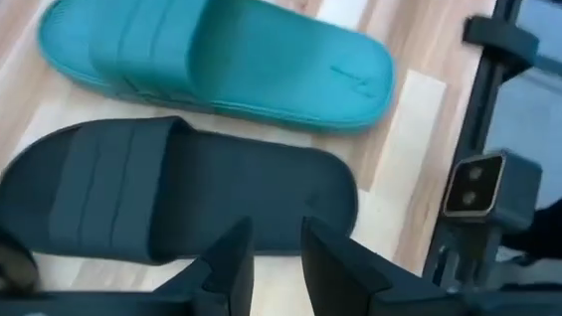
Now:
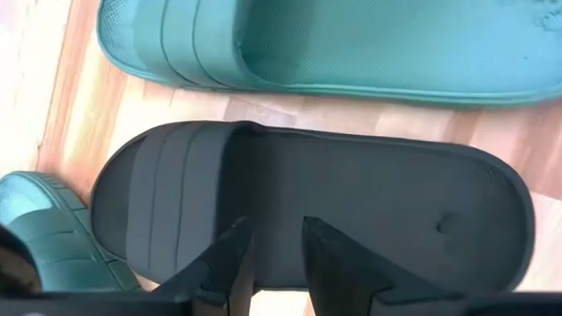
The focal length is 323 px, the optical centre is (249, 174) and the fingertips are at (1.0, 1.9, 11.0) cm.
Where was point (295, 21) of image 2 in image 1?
[218, 59]
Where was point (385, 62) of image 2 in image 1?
[270, 93]
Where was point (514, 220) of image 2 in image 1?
[349, 197]
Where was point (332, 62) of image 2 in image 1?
[237, 89]
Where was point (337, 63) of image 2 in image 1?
[241, 90]
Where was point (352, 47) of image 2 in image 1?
[253, 82]
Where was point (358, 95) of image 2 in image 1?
[255, 113]
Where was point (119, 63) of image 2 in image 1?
[59, 64]
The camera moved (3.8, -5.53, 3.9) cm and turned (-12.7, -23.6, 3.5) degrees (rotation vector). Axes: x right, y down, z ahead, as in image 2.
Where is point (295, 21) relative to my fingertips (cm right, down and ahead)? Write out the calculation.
In image 1: (218, 59)
Lens distortion: small
With the camera's turn undone = (218, 59) rotated by (12.7, 23.6, -3.5) degrees = (349, -41)
Disparity in y = -41 - 21 = -62 px
Pixels from centre = -41 - 174 = -215 px
Depth = (focal length × move down - pixels from centre × move ahead) / disparity = (323 × (-5.53) - (-215) × 3.9) / (-62) = (-1786.19 - (-838.5)) / (-62) = -947.69 / (-62) = 15.3 cm
Right of the camera = (x - centre x) × depth / focal length = (295 - 249) × 15.3 / 323 = 2.2 cm
Down from the camera = (y - centre y) × depth / focal length = (21 - 174) × 15.3 / 323 = -7.2 cm
Offset = (right, down, depth) - fingertips = (2.2, -7.2, 15.3) - (1.0, 1.9, 11.0) = (1.2, -9.1, 4.3) cm
Between the fingers? no
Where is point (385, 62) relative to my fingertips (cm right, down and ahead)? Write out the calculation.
In image 1: (270, 93)
Lens distortion: small
With the camera's turn undone = (270, 93) rotated by (12.7, 23.6, -3.5) degrees = (417, -12)
Disparity in y = -12 - 62 = -74 px
Pixels from centre = -12 - 174 = -186 px
Depth = (focal length × move down - pixels from centre × move ahead) / disparity = (323 × (-5.53) - (-186) × 3.9) / (-74) = (-1786.19 - (-725.4)) / (-74) = -1060.79 / (-74) = 14.3 cm
Right of the camera = (x - centre x) × depth / focal length = (385 - 249) × 14.3 / 323 = 6.0 cm
Down from the camera = (y - centre y) × depth / focal length = (62 - 174) × 14.3 / 323 = -5.0 cm
Offset = (right, down, depth) - fingertips = (6.0, -5.0, 14.3) - (1.0, 1.9, 11.0) = (5.0, -6.9, 3.3) cm
Between the fingers? no
